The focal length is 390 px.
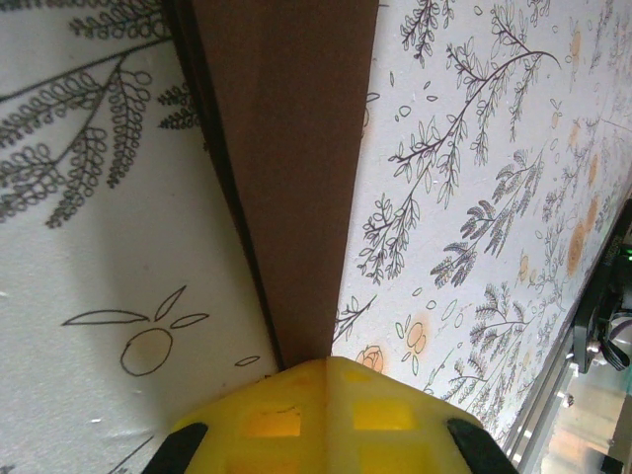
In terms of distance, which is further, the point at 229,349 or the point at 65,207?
the point at 229,349

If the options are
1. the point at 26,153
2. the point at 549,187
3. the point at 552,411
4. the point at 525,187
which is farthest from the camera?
the point at 552,411

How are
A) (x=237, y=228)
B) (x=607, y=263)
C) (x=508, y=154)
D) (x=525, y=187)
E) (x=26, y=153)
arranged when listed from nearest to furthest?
(x=26, y=153)
(x=237, y=228)
(x=508, y=154)
(x=525, y=187)
(x=607, y=263)

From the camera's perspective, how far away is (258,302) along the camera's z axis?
7.8cm

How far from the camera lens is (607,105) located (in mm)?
266

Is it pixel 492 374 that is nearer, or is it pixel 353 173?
pixel 353 173

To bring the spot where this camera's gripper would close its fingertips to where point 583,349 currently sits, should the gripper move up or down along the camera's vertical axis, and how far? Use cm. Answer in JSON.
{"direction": "down", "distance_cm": 5.7}

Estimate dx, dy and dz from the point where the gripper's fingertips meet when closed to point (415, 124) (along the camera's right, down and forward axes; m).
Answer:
(0.025, -0.066, 0.013)

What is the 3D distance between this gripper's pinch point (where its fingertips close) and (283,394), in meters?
0.022

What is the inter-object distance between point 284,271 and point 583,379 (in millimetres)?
432

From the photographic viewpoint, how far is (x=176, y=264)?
0.212 ft

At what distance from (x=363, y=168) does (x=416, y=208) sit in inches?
1.09

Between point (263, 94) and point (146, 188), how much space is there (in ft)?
0.086

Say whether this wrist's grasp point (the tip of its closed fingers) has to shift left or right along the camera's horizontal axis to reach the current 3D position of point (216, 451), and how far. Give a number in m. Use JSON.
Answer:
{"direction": "left", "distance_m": 0.017}

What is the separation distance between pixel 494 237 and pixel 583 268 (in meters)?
0.195

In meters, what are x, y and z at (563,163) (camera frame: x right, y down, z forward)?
(0.136, -0.041, 0.213)

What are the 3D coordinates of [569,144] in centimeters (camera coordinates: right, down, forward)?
(14.2, -5.3, 21.6)

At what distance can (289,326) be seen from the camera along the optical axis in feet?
0.273

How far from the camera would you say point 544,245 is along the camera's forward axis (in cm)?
21.4

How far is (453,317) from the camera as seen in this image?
0.145 metres

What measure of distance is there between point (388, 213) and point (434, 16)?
0.183 feet

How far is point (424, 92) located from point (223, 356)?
86 mm

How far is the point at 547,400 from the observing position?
286 mm

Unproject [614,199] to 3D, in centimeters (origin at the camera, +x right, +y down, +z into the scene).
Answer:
(26.9, -3.4, 34.6)

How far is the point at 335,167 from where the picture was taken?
85 millimetres

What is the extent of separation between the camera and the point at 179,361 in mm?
68

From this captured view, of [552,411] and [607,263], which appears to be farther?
[607,263]
